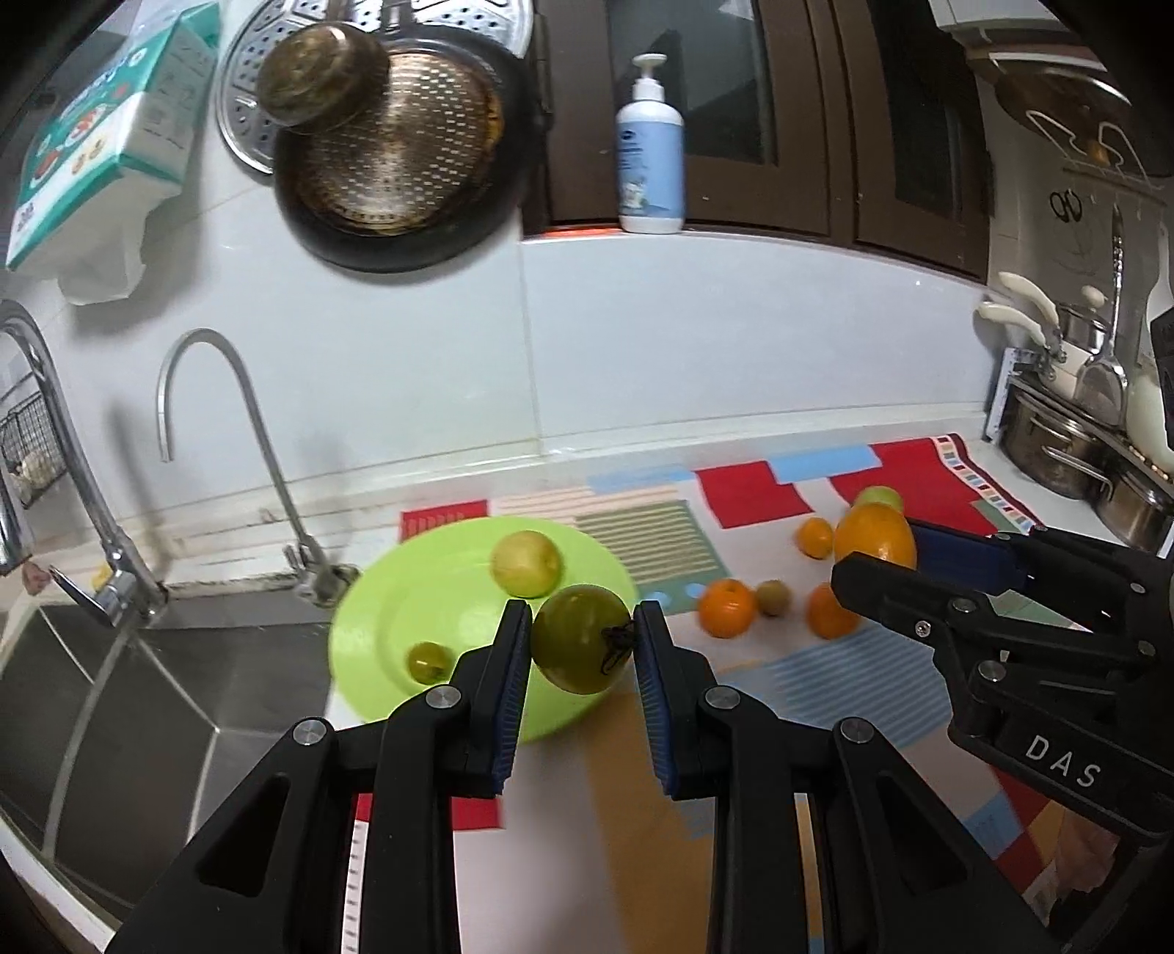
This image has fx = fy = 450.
Which should a helper touch first if told to work through the objects from right to left in this photo, the tap at (253, 410) or the dull green fruit at (580, 646)? the dull green fruit
Drag the tap at (253, 410) horizontally toward the nearest side edge of the frame. Which of its sides is at the back, right or left? right
A graduated filter darkens the photo progressively toward its top edge. Which of the pale yellow-green fruit at (527, 563) or the tap at (253, 410) gets darkened more? the tap
